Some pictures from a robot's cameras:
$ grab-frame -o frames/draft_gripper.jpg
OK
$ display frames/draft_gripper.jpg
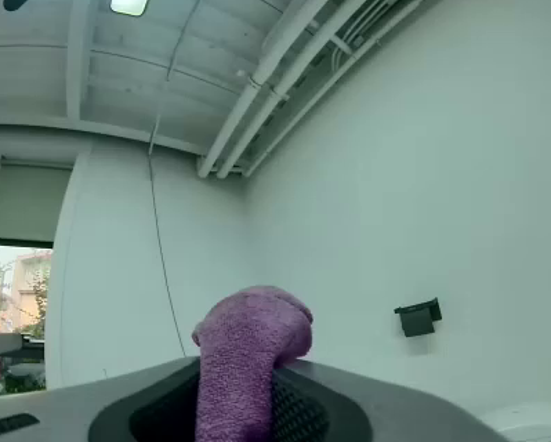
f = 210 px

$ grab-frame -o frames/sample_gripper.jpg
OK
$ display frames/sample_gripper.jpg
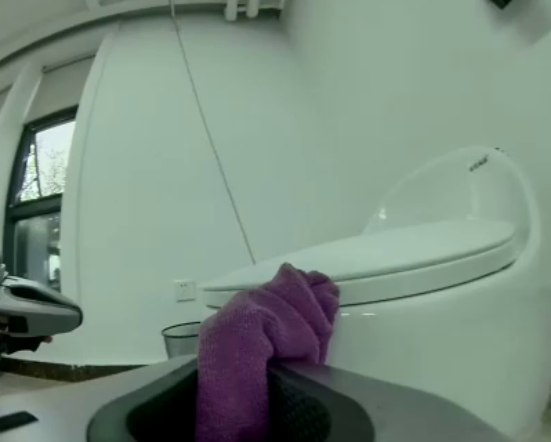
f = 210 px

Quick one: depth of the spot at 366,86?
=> ~0.97 m
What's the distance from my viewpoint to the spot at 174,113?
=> ~1.08 m
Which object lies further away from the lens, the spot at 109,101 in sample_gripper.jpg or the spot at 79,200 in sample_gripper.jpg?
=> the spot at 109,101 in sample_gripper.jpg
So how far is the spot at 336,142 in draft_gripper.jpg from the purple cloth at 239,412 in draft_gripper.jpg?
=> ~1.53 m
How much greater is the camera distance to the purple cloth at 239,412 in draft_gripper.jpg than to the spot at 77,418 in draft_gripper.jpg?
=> ~0.04 m
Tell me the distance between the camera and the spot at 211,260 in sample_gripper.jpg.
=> ~0.90 m
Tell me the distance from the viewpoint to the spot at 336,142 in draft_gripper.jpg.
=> ~1.41 m
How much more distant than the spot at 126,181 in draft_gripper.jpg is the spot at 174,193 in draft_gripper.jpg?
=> ~0.24 m
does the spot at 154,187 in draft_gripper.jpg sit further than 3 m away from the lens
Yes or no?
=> no
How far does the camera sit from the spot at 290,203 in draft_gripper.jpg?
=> ~1.64 m
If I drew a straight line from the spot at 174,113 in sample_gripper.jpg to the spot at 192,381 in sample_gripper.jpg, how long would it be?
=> ~1.34 m
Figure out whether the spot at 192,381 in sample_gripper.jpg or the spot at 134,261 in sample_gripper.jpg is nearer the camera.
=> the spot at 192,381 in sample_gripper.jpg
